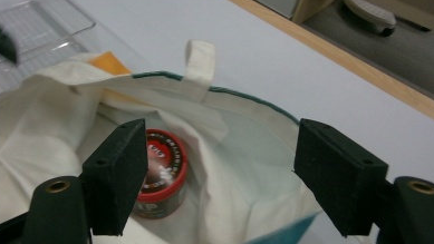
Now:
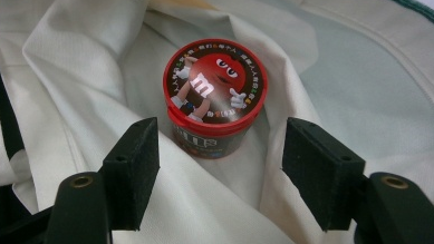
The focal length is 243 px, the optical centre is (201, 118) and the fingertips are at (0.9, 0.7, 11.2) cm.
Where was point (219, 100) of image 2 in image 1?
[152, 175]
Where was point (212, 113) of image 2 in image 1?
[148, 185]
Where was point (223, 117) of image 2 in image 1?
[157, 187]
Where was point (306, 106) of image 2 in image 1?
[216, 171]
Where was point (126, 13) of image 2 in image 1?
[82, 112]
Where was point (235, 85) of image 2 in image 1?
[163, 162]
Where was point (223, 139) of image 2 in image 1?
[160, 203]
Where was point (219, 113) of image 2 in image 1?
[153, 184]
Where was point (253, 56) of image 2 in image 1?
[175, 139]
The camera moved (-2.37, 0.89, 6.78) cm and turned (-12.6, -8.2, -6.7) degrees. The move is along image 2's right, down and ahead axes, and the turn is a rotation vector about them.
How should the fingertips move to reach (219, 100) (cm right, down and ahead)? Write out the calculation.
Same point in image 1: (152, 175)
Lens distortion: small
With the camera's turn undone = (152, 175) rotated by (12.6, 8.2, 6.7) degrees = (185, 116)
Disparity in x = 185 − 219 = -34 px
Pixels from centre = 185 − 201 = -16 px
Depth = (focal length × move right − pixels from centre × move ahead) / disparity = (243 × (-2.37) − (-16) × 6.78) / (-34) = (-575.91 − (-108.48)) / (-34) = -467.43 / (-34) = 13.7 cm
Right of the camera = (x − centre x) × depth / focal length = (219 − 201) × 13.7 / 243 = 1.0 cm
Down from the camera = (y − centre y) × depth / focal length = (100 − 118) × 13.7 / 243 = -1.0 cm
From the fingertips = (right, down, depth) − fingertips = (1.0, -1.0, 13.7) − (0.9, 0.7, 11.2) = (0.1, -1.7, 2.5) cm
Between the fingers? no
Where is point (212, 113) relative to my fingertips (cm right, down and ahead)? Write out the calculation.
Same point in image 1: (148, 185)
Lens distortion: small
With the camera's turn undone = (148, 185) rotated by (12.6, 8.2, 6.7) degrees = (181, 125)
Disparity in x = 181 − 212 = -31 px
Pixels from centre = 181 − 201 = -20 px
Depth = (focal length × move right − pixels from centre × move ahead) / disparity = (243 × (-2.37) − (-20) × 6.78) / (-31) = (-575.91 − (-135.6)) / (-31) = -440.31 / (-31) = 14.2 cm
Right of the camera = (x − centre x) × depth / focal length = (212 − 201) × 14.2 / 243 = 0.6 cm
Down from the camera = (y − centre y) × depth / focal length = (113 − 118) × 14.2 / 243 = -0.3 cm
From the fingertips = (right, down, depth) − fingertips = (0.6, -0.3, 14.2) − (0.9, 0.7, 11.2) = (-0.3, -1.0, 3.0) cm
Between the fingers? no
